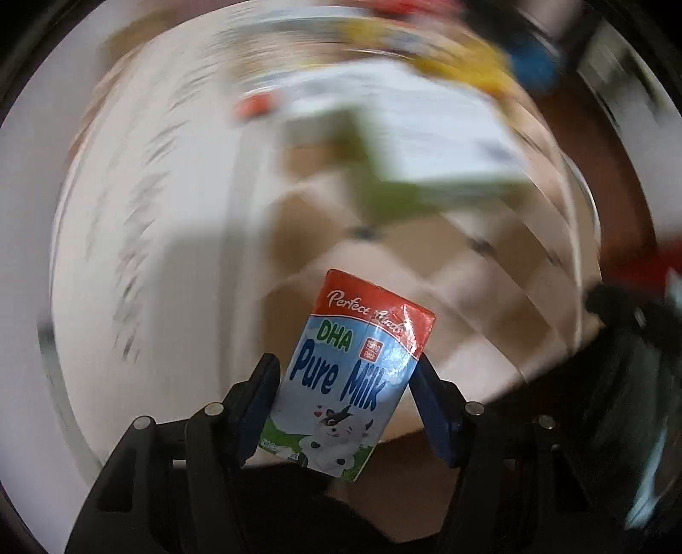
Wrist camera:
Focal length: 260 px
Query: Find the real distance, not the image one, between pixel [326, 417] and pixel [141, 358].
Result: 12.9 cm
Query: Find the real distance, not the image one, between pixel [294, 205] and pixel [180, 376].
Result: 12.2 cm
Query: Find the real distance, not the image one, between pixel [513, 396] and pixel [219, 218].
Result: 22.1 cm
